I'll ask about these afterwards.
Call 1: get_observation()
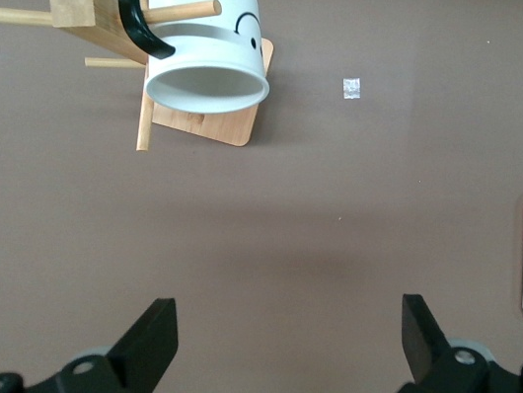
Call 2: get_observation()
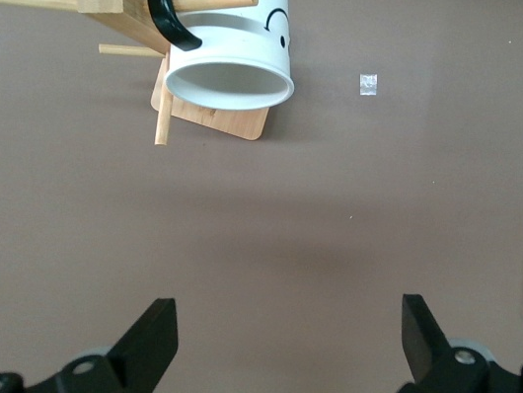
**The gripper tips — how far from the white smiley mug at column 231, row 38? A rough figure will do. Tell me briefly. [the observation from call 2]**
17 centimeters in a straight line.

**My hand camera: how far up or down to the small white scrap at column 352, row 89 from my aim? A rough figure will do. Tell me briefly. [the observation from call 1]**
A correction of 13 centimeters up.

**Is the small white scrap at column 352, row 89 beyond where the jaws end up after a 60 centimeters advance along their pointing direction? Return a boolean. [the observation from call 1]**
False

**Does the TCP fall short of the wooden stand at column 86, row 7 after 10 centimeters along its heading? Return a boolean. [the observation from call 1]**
False

